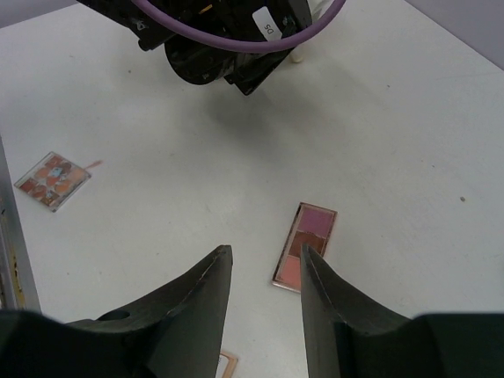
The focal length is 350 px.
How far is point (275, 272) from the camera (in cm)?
37.6
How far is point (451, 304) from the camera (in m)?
0.354
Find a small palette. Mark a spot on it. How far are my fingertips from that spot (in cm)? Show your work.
Where the fingertips would meet: pixel (265, 254), depth ≈ 14.9 cm
Small palette: pixel (55, 178), depth ≈ 45.2 cm
Ahead = object depth − fingertip depth = 45.2 − 14.9 = 30.3 cm
Right of the fingertips ≈ -29.1 cm
Down from the fingertips ≈ -6.7 cm
Total distance = √(ahead² + right² + down²) = √(30.3² + (-29.1)² + (-6.7)²) = 42.5 cm
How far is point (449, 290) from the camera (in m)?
0.361
